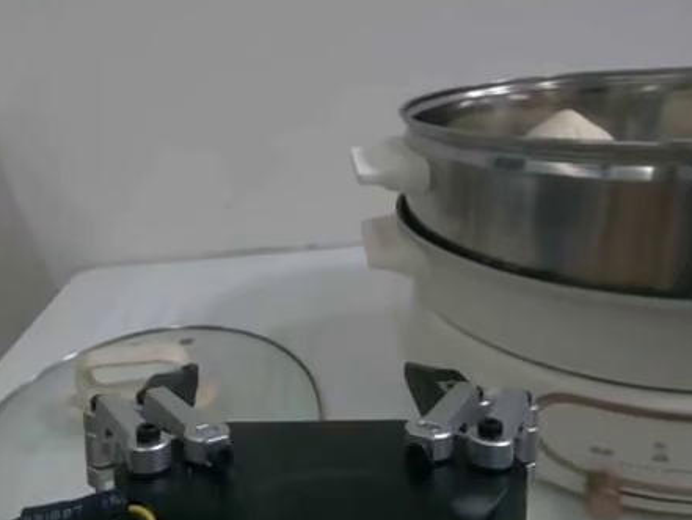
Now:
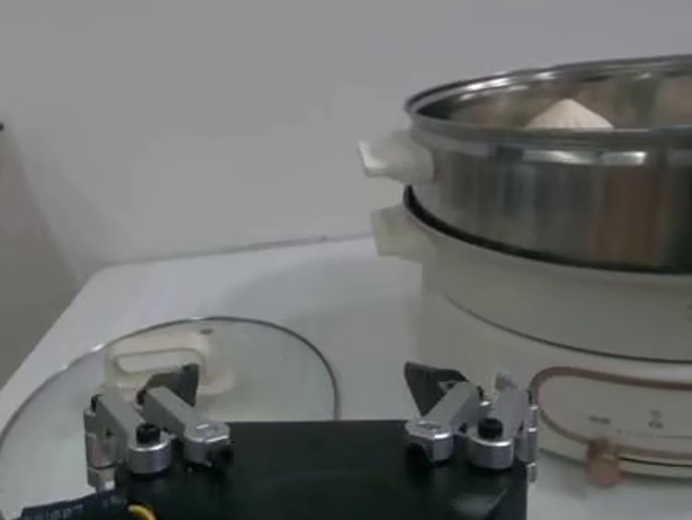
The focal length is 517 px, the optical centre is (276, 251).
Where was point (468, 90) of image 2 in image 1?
[467, 97]
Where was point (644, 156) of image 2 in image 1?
[652, 171]
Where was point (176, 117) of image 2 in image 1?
[163, 116]
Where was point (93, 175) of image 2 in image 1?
[75, 173]
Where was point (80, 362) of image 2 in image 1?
[51, 371]
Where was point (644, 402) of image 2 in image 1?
[649, 434]
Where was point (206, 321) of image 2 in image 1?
[186, 330]
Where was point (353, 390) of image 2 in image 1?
[339, 405]
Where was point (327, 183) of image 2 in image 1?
[317, 188]
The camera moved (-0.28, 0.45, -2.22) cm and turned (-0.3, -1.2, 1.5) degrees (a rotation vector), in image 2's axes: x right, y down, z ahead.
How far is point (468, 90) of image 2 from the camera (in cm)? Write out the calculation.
Same point in image 1: (467, 97)
Lens distortion: small
Corrected for the turn = (467, 97) rotated by (0.3, 1.2, -1.5) degrees = (476, 88)
Shift in x = 476 - 468 = 8 px, too small to triangulate
Estimated depth ≈ 45.7 cm
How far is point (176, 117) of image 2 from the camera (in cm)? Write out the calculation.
Same point in image 1: (163, 116)
Lens distortion: small
Corrected for the turn = (163, 116) rotated by (0.3, 1.2, -1.5) degrees = (171, 117)
Shift in x = 171 - 176 = -5 px, too small to triangulate
Estimated depth ≈ 66.1 cm
